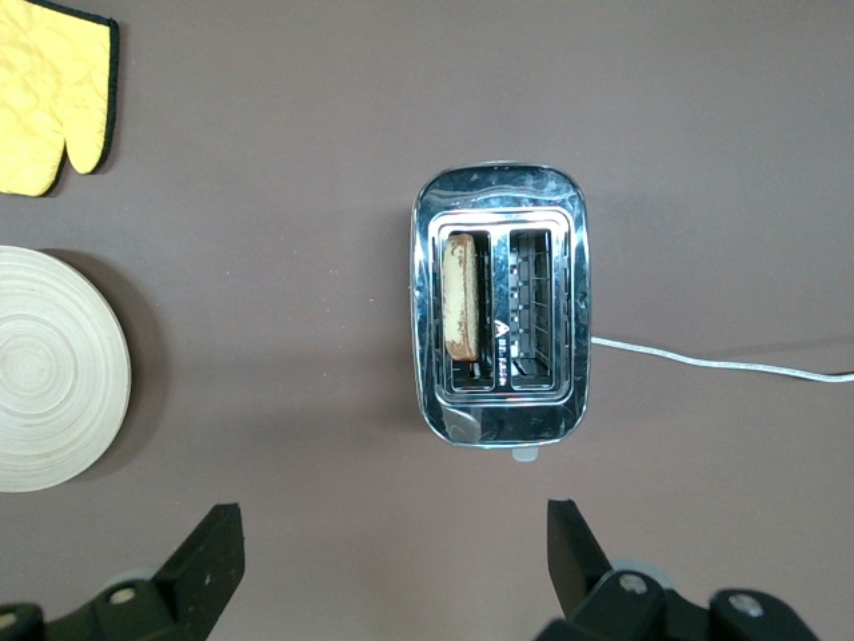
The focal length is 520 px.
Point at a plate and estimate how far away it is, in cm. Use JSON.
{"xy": [63, 347], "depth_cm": 63.8}
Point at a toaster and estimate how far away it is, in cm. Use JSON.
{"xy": [499, 277], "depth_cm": 44.4}
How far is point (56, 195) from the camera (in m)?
0.637
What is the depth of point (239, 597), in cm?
67.6
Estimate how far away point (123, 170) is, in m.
0.630
